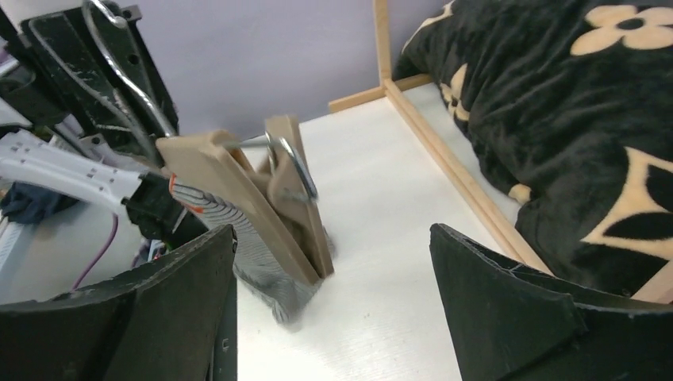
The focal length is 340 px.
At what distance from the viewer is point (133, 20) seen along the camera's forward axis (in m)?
0.259

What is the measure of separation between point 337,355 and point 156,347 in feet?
1.321

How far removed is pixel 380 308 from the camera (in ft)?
1.541

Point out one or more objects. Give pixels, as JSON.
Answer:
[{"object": "hanger", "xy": [239, 199]}]

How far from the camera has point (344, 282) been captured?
50.6cm

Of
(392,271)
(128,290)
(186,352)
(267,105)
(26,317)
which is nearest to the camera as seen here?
(26,317)

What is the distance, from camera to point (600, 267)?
0.335m

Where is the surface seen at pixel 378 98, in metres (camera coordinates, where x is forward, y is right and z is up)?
(0.770, 0.099, 0.208)

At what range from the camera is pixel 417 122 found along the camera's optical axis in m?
0.642

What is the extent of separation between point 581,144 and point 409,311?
286 mm

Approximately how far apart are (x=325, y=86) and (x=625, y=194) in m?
0.612

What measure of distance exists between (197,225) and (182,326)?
0.518 meters

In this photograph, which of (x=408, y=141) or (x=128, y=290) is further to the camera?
(x=408, y=141)

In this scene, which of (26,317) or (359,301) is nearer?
(26,317)

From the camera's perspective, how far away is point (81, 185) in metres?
0.488

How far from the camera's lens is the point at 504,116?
1.582 feet

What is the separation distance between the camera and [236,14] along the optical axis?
0.652 metres

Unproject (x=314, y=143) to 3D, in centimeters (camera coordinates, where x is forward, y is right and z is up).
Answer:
(72.4, -4.3, 10.2)
